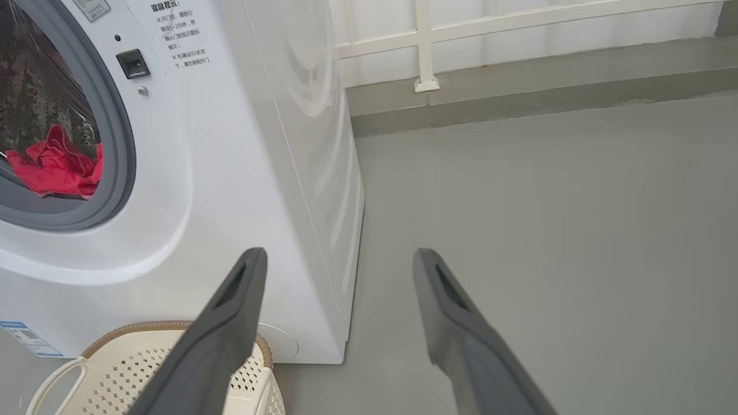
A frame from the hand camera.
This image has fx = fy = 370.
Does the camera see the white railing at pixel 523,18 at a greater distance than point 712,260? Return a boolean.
True
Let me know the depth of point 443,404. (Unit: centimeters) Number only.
46.8
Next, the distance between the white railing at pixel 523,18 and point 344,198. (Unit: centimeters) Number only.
85.4
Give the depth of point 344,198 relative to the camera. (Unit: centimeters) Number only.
61.1
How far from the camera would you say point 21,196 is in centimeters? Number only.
40.7
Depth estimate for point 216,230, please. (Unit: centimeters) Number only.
35.7
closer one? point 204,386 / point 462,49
point 204,386
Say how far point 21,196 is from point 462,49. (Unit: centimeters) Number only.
118.8
